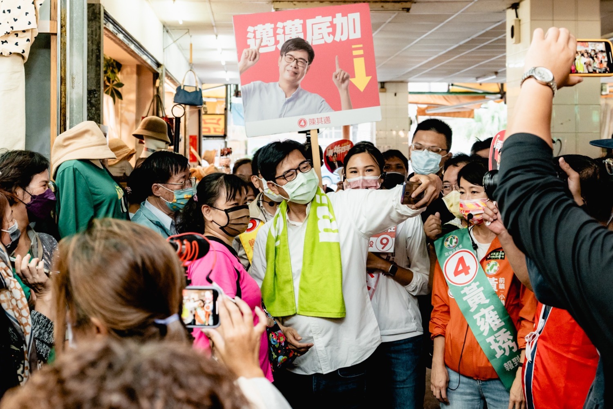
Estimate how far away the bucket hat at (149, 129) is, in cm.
516.8
